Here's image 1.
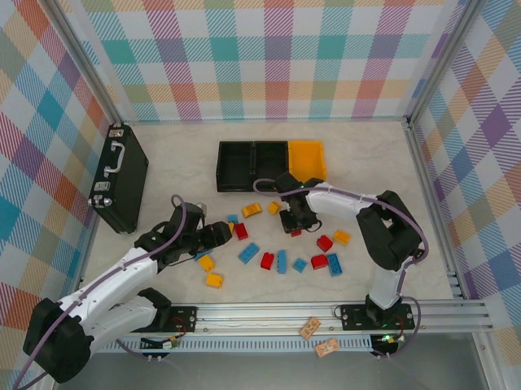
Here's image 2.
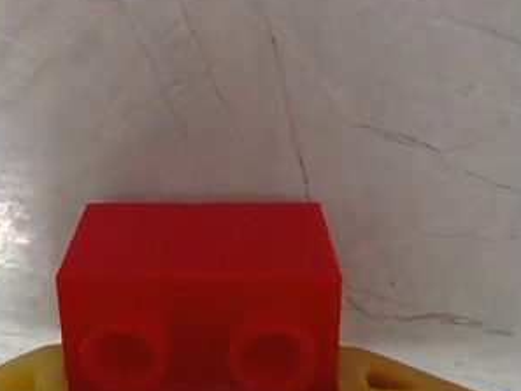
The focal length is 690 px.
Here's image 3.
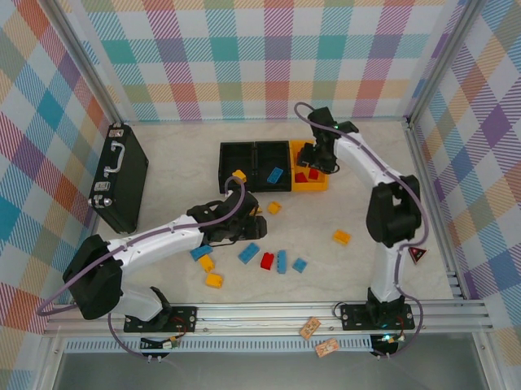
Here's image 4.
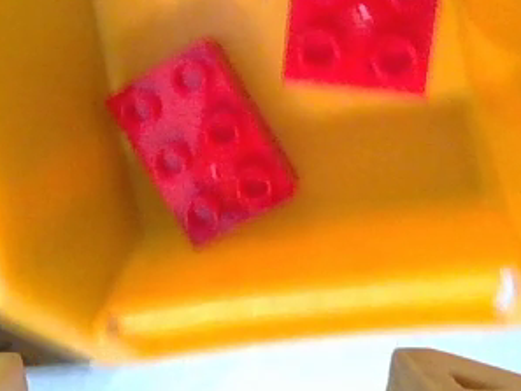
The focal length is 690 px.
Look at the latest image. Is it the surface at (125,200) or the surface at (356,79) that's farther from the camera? the surface at (125,200)
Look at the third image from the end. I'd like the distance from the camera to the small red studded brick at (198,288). 7.7 centimetres
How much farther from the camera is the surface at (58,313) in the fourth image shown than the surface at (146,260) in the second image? 7.5 centimetres
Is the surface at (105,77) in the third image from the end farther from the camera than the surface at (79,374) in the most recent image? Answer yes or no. no
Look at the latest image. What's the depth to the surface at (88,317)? 16.7 centimetres
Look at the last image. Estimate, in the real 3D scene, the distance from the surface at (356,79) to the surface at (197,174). 5.2 centimetres
